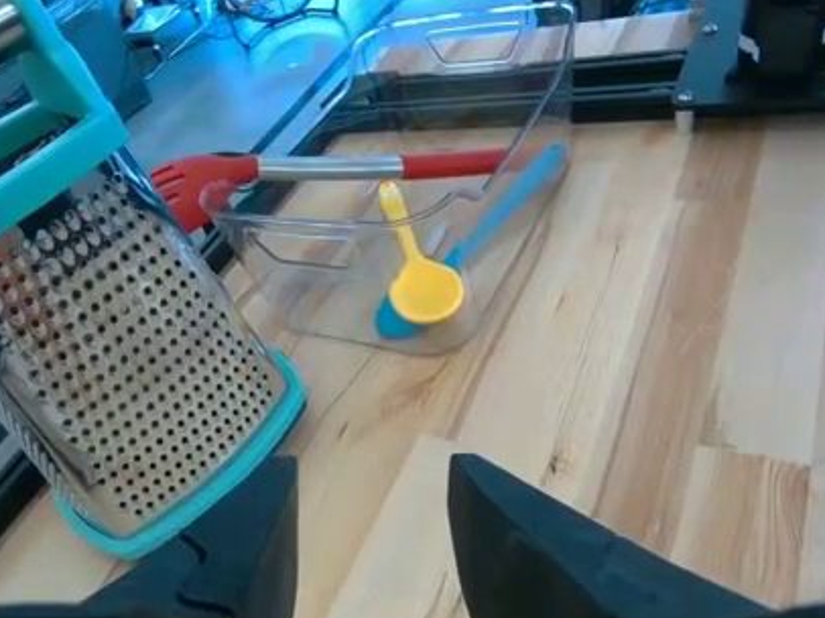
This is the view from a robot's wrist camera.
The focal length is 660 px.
To be horizontally centred in the wrist-camera photo, does the red slotted spoon near (202, 183) need to move right or left?
=> Right.
In this image, should the gripper shift left or right to widen the gap between itself and the blue spoon near (519, 186)?
=> Left.
Horizontally, relative to the yellow spoon near (417, 273), is the red slotted spoon near (202, 183) left or right in the picture?
=> Left.
